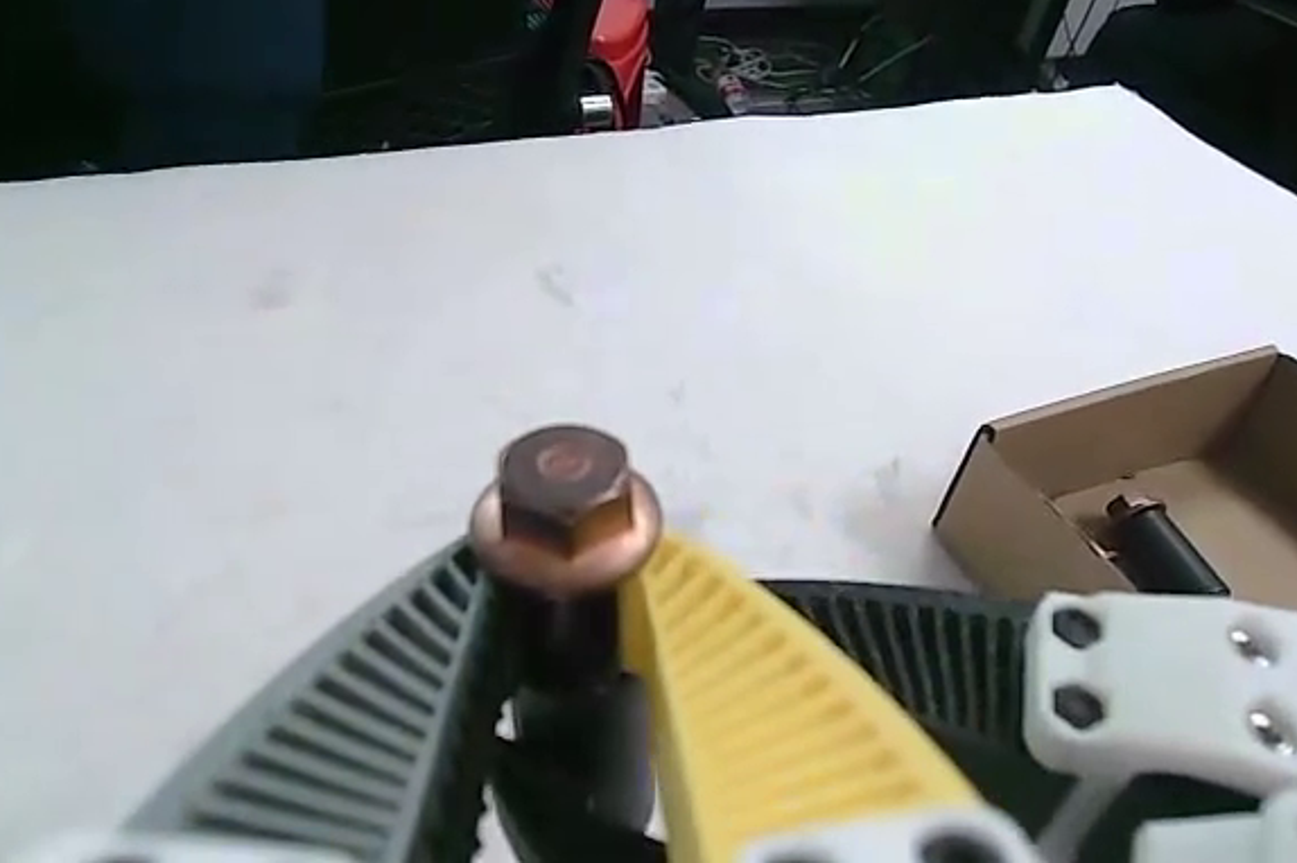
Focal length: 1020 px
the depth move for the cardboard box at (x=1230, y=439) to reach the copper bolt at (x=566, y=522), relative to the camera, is closer
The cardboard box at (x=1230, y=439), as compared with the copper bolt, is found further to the right in the image.
